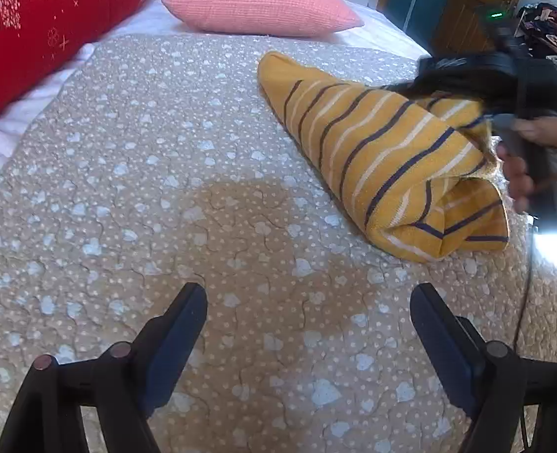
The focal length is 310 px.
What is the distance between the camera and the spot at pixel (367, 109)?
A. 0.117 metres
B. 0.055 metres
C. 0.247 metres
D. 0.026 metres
C
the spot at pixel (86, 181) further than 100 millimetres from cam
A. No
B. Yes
B
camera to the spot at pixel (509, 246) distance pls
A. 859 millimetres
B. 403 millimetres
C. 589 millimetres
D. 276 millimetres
D
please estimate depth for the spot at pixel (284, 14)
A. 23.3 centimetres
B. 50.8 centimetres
B
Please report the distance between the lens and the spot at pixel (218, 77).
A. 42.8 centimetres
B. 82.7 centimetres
A
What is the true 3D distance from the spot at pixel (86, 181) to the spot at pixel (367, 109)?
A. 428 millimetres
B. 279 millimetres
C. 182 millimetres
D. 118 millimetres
B
